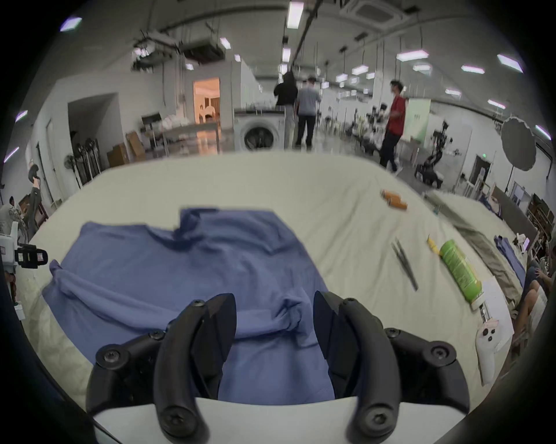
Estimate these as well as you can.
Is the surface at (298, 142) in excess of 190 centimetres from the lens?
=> Yes
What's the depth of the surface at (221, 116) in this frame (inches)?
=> Roughly 212.6 inches from the viewpoint.
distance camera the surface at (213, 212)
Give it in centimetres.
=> 29.1 centimetres or so.
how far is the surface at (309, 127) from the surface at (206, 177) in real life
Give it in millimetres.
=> About 3329 millimetres, straight-line.
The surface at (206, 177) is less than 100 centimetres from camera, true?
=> Yes
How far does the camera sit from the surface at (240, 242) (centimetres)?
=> 26.3 centimetres or so.
